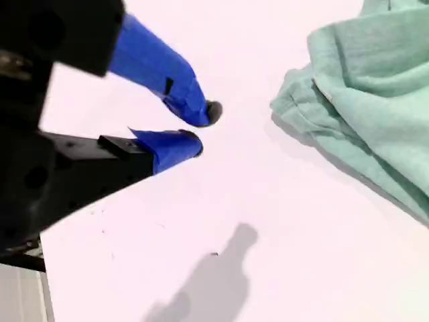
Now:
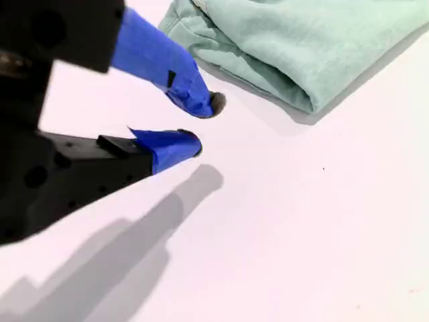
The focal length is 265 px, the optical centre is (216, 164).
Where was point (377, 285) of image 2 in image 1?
out of view
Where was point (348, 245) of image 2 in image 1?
out of view
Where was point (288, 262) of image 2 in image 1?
out of view
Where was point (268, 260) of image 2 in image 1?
out of view
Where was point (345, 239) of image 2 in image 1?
out of view
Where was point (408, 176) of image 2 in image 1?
out of view
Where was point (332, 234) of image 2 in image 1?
out of view
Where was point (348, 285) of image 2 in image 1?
out of view
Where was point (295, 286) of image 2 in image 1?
out of view
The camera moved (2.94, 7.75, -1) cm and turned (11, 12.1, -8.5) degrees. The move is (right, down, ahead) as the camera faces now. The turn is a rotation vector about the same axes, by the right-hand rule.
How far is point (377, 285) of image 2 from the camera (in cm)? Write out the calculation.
Match in image 1: out of view, so can't triangulate
Depth by eye ≈ 7.5 cm
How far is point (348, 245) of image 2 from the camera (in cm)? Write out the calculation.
Match in image 1: out of view, so can't triangulate
Depth by eye ≈ 8.4 cm
